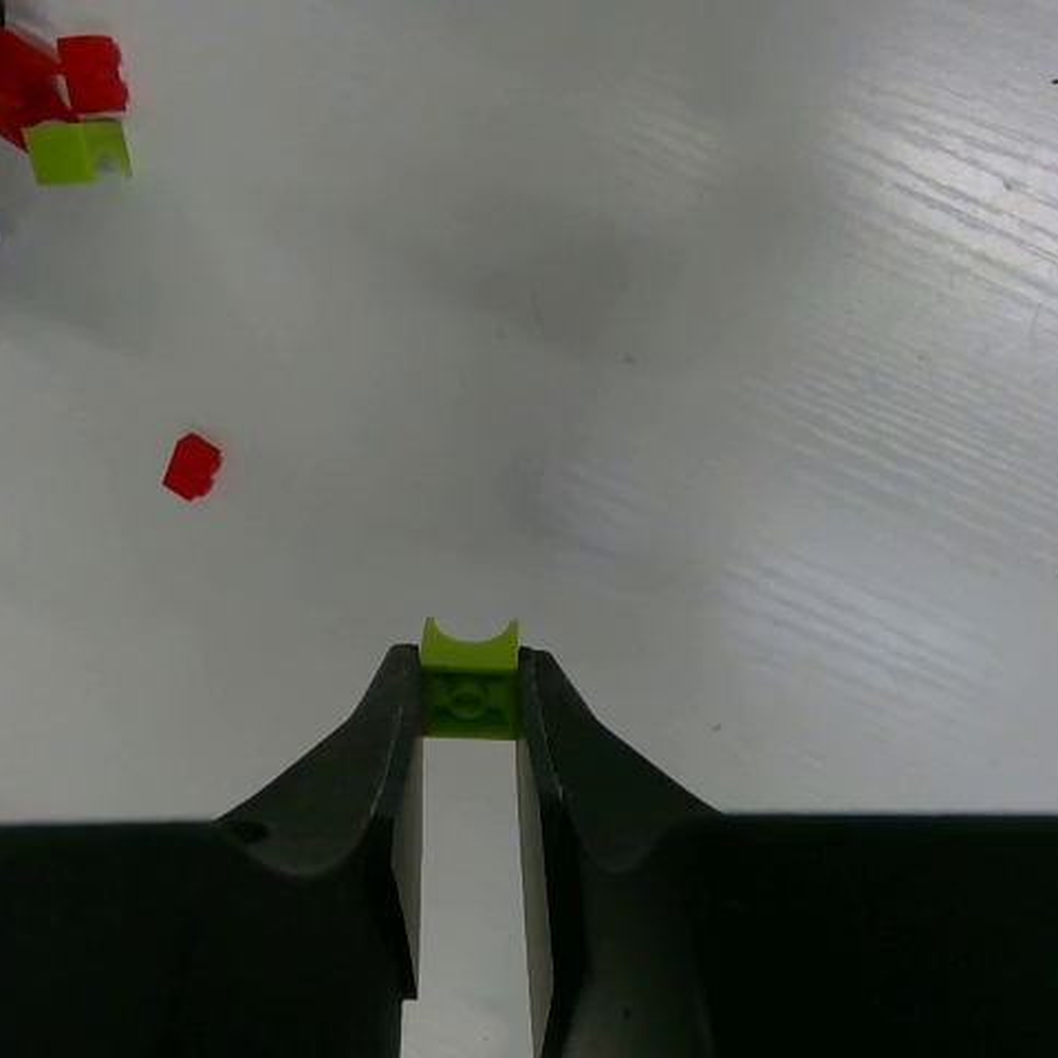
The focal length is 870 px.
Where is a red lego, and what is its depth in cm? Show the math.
Pixel: (197, 461)
Edge pixels: (181, 496), (204, 439)
Span in the image = sqrt((204 - 181)^2 + (496 - 439)^2) = 61 px
Physical span ≈ 1.8 cm
Depth = focal length * physical span / span in the image = 870 * 1.8 / 61 = 25.7 cm
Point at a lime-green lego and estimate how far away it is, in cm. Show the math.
Pixel: (470, 677)
Edge pixels: (469, 642), (469, 737)
Span in the image = 737 - 642 = 95 px
Physical span ≈ 1.5 cm
Depth = focal length * physical span / span in the image = 870 * 1.5 / 95 = 13.7 cm
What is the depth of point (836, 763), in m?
0.231
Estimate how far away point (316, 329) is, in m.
0.218
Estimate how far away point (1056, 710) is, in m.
0.208
